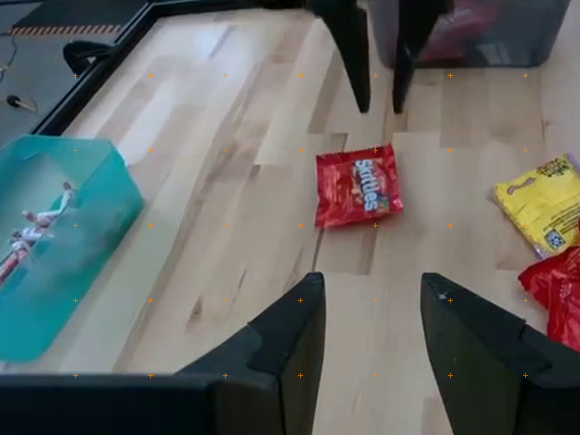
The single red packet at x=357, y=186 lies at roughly 33 cm from the camera.
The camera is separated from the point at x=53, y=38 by 308 cm.
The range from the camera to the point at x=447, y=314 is 8 cm.
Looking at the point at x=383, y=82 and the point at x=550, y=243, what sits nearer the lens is the point at x=550, y=243.
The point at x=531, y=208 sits 28 cm from the camera.
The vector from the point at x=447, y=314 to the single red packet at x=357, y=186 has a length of 26 cm.
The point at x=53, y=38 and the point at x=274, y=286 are 349 cm apart.
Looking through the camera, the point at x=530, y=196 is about 28 cm away.
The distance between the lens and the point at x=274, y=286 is 31 cm.
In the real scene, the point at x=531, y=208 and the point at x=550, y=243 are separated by 3 cm, point to point.
